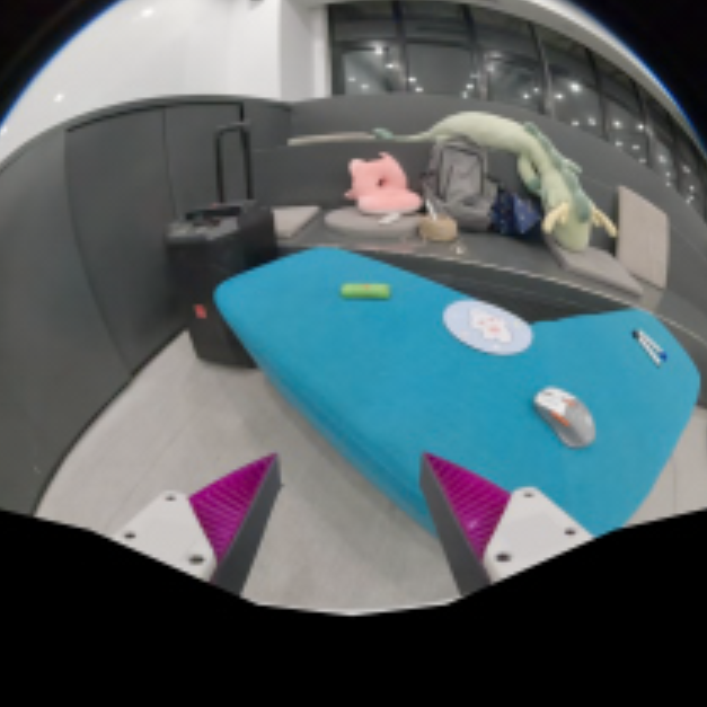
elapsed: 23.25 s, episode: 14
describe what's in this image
A gripper with magenta-lined fingers faces a blue table holding a mouse, a round pad, a green cylinder and a pen-like item, with a suitcase, bags and plush toys around a grey bench behind.
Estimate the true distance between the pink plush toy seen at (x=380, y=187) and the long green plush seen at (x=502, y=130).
around 69.8 centimeters
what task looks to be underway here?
Probably picking up or moving the small items on the table, though nothing is gripped yet.
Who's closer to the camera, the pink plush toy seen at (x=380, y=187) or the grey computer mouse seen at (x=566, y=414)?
the grey computer mouse
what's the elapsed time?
23.25 s
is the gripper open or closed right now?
It's open, with a wide gap between the fingers.
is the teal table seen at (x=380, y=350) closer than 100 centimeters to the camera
yes
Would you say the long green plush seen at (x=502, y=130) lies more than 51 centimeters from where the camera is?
yes
